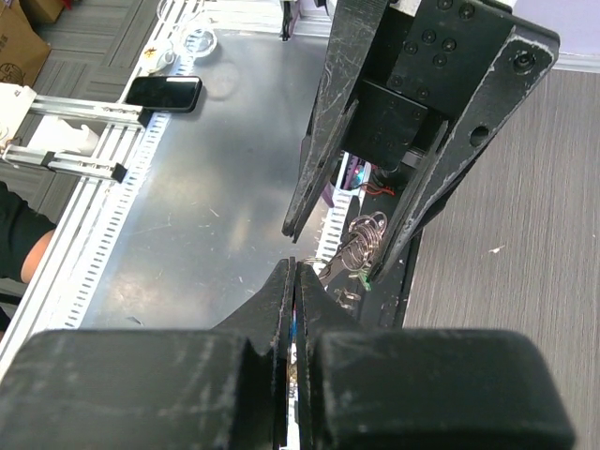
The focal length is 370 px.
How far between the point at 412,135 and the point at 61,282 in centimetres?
63.2

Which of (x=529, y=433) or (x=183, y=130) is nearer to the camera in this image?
(x=529, y=433)

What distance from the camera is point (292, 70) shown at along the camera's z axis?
663 mm

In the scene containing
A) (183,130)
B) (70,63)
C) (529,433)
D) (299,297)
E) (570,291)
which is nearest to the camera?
(529,433)

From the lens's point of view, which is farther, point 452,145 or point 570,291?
point 570,291

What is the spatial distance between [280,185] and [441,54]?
0.435 meters

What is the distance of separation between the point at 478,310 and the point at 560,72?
1.320ft

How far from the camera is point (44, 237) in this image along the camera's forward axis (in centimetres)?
74.0

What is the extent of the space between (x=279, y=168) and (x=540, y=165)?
38.9 centimetres

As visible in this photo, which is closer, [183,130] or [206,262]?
[206,262]

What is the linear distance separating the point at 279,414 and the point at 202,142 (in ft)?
2.055

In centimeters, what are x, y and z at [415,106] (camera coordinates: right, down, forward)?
(5.9, -6.1, 18.8)

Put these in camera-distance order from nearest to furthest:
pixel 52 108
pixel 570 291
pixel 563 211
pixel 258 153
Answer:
pixel 570 291 → pixel 563 211 → pixel 258 153 → pixel 52 108

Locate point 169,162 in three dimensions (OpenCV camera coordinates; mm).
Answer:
(-233, -109, 645)

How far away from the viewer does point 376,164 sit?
224 millimetres

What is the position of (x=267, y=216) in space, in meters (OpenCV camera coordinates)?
(-0.053, -0.013, 0.577)

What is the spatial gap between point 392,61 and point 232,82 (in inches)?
21.96

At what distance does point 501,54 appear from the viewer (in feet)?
0.484

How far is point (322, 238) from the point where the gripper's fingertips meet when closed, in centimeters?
40.1

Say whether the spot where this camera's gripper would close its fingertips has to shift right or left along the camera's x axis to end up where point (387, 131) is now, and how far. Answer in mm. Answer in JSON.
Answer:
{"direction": "right", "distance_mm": 51}

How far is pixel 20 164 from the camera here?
69.4 centimetres

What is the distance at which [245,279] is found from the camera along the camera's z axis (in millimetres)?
550

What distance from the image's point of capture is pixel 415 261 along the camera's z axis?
20.37 inches

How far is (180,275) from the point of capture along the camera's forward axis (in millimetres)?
572

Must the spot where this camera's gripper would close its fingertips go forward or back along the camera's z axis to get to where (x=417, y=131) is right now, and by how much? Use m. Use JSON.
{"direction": "forward", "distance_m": 0.050}

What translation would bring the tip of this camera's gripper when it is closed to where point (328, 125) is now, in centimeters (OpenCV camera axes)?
(1.6, -6.5, 2.4)

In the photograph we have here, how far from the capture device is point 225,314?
53.8cm
